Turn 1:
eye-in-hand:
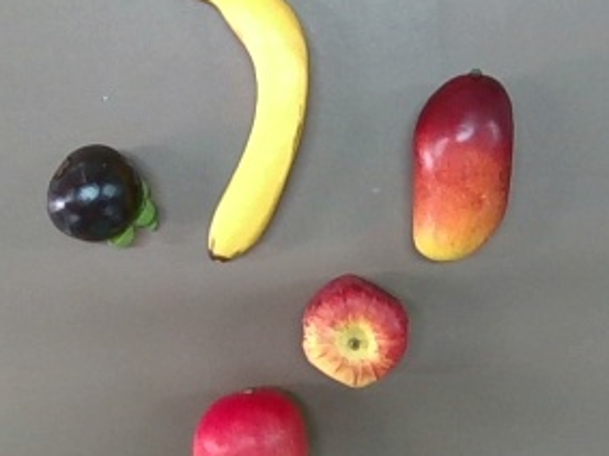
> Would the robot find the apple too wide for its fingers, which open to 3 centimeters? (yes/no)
yes
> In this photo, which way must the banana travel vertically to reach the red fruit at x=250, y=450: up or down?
down
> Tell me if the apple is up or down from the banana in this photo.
down
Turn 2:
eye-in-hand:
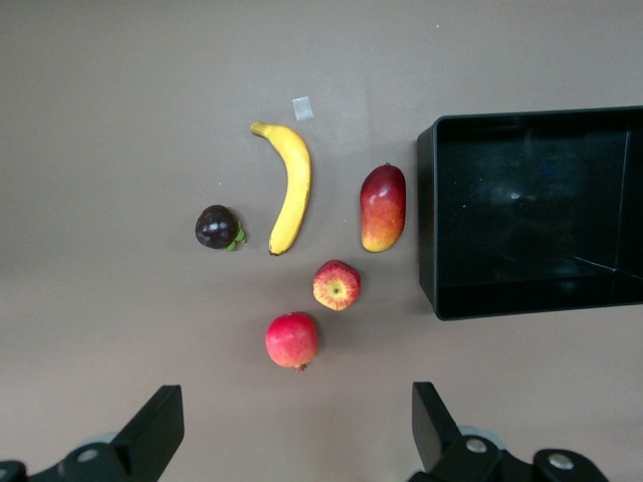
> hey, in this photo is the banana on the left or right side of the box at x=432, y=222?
left
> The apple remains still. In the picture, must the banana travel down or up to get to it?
down
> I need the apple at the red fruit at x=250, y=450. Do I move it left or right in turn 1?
left
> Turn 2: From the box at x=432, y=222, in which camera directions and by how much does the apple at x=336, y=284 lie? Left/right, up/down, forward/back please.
left by 11.9 centimeters; down by 8.3 centimeters; forward by 5.0 centimeters
